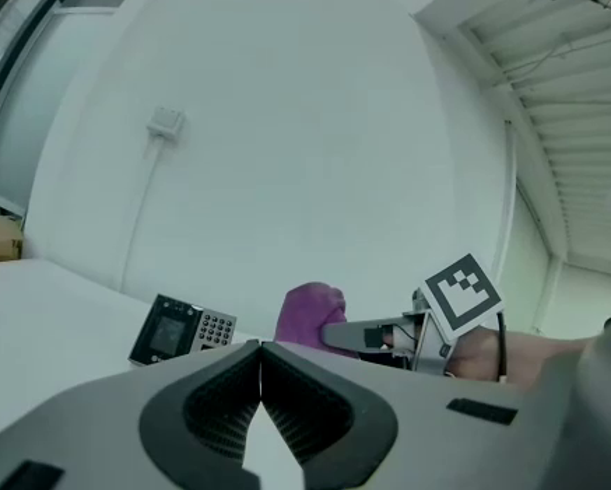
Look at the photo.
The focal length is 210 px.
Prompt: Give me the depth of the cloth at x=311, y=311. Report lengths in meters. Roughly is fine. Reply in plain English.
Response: Along the camera's viewing axis, the cloth at x=311, y=311 is 0.26 metres out.

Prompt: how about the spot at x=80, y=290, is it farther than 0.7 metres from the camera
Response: Nope

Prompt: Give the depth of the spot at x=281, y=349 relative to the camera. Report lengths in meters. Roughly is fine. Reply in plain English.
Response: The spot at x=281, y=349 sits 0.09 metres from the camera.

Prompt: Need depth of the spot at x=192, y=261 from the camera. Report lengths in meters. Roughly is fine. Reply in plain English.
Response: The spot at x=192, y=261 has a depth from the camera of 0.54 metres.

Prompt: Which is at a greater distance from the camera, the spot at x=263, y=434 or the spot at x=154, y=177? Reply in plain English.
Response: Checking the spot at x=263, y=434 against the spot at x=154, y=177, the farther from the camera turns out to be the spot at x=154, y=177.

